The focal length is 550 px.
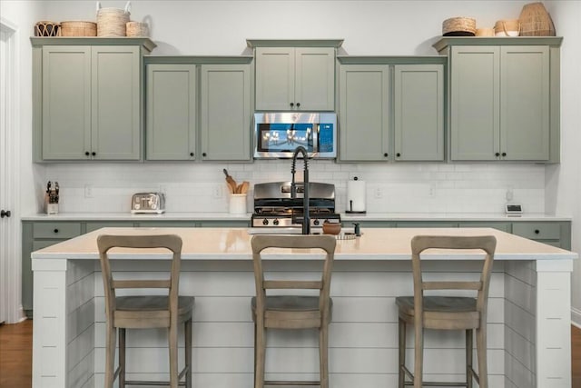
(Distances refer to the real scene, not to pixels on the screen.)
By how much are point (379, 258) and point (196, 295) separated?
1.04 m

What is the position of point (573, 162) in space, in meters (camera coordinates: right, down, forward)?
(2.57, -0.29, 5.01)

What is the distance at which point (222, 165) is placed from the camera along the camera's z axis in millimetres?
5605

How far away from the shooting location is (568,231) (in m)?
4.97

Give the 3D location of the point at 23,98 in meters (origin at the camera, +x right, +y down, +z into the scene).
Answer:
(-2.45, -0.87, 5.06)

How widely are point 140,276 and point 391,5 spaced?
3.96m

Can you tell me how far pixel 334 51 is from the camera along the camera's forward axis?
5.19 meters

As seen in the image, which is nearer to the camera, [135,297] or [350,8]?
[135,297]

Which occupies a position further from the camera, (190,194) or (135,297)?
(190,194)

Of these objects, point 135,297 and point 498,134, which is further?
point 498,134

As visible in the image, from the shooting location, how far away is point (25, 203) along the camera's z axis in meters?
5.06

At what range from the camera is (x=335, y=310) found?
9.83 ft

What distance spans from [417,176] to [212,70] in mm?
2289

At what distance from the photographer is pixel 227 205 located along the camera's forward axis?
5605mm

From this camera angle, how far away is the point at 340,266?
2977mm

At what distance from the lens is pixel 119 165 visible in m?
5.60

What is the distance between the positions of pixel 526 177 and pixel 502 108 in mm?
857

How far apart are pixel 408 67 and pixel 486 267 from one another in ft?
10.2

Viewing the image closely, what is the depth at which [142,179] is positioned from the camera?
5.61 meters

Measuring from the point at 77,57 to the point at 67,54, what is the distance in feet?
0.32

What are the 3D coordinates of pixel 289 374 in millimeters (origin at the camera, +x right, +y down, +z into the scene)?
(-7, 979, 2990)
